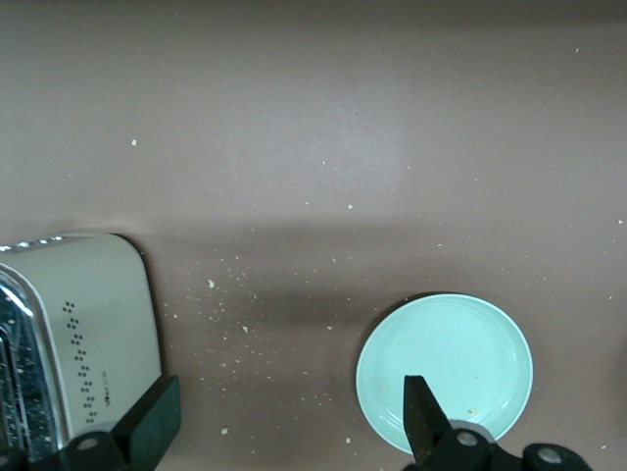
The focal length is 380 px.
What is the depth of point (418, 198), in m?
0.422
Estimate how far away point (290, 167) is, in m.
0.419
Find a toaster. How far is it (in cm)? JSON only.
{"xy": [79, 345], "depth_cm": 29.7}
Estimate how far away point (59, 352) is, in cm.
27.4
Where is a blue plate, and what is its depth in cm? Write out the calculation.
Location: (458, 340)
Opposite edges: (356, 384), (530, 357)
Span in pixels = √((530 − 356)² + (384 − 357)²) = 176 px
Physical span ≈ 20.0 cm
Depth = focal length × physical span / span in pixels = 380 × 20.0 / 176 = 43.2 cm
